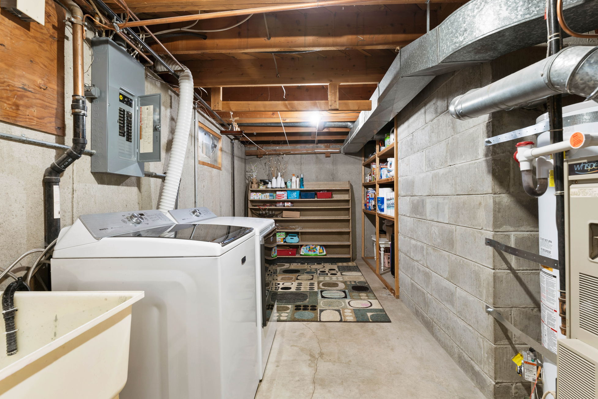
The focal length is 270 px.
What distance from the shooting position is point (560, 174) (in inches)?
42.7

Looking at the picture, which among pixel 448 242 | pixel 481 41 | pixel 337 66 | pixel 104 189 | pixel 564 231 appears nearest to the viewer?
pixel 564 231

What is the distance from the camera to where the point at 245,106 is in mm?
2940

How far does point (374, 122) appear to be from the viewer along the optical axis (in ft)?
10.2

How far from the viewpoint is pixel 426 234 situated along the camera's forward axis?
7.87 ft

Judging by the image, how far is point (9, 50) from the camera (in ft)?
3.82

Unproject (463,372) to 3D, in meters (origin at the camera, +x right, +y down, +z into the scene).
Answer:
(1.13, 1.19, 1.85)

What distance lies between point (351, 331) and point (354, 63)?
243 cm

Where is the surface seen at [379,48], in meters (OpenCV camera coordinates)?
(0.61, -1.14, 2.04)

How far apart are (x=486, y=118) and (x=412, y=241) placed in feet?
4.81

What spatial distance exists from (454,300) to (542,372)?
2.02ft

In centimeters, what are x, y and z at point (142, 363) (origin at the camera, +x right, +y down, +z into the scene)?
(-68, 71, 120)

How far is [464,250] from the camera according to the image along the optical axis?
71.4 inches

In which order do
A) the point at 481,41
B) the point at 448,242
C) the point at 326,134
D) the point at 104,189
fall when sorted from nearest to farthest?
the point at 481,41
the point at 104,189
the point at 448,242
the point at 326,134

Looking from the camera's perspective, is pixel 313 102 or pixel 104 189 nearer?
pixel 104 189

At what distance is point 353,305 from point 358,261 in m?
2.02

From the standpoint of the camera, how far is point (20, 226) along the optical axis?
122 centimetres

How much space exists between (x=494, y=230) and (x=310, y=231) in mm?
3564

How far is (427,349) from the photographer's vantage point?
2121mm

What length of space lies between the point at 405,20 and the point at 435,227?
1585 millimetres

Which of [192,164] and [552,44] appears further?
[192,164]

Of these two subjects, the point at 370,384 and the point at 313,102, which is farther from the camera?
the point at 313,102

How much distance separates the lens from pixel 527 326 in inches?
61.1
